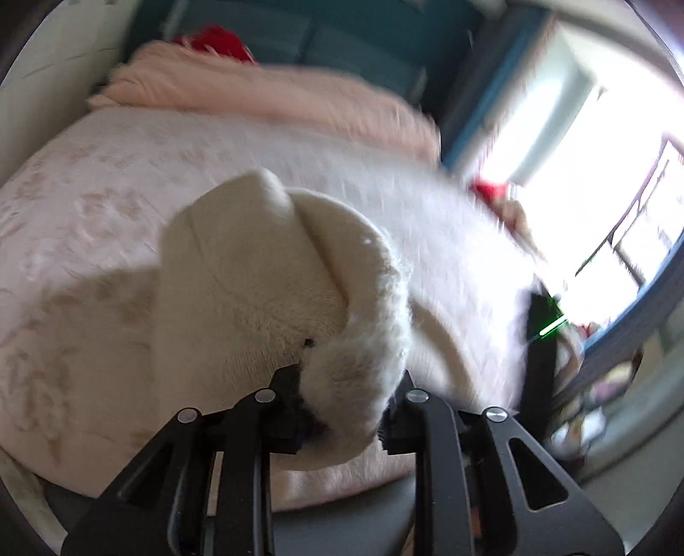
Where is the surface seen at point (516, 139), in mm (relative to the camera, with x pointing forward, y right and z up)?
(1613, 1447, 1162)

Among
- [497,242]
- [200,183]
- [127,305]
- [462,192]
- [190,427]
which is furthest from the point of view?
[462,192]

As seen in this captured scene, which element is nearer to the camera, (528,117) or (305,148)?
(305,148)

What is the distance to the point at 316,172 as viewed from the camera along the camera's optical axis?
598 mm

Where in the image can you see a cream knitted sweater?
[240,278]

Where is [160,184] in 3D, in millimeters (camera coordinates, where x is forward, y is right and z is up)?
(348, -309, 160)

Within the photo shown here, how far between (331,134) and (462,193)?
2.200 feet

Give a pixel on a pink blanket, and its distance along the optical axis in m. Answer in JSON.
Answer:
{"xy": [256, 99], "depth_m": 0.745}

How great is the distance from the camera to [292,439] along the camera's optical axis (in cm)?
6.7

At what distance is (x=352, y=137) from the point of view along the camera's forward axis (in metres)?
1.018

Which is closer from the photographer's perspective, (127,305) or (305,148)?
(127,305)

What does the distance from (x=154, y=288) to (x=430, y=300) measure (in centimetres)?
39.6

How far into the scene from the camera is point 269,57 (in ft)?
3.839

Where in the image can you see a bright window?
[599,170]

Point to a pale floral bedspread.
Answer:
(86,205)

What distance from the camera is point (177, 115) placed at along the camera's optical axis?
583 millimetres

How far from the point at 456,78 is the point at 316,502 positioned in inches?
102.99

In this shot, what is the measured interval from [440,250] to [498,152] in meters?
1.788

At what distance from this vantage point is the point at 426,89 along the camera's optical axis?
167.0 centimetres

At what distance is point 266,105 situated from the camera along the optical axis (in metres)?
0.779

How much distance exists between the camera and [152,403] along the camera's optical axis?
0.527 feet
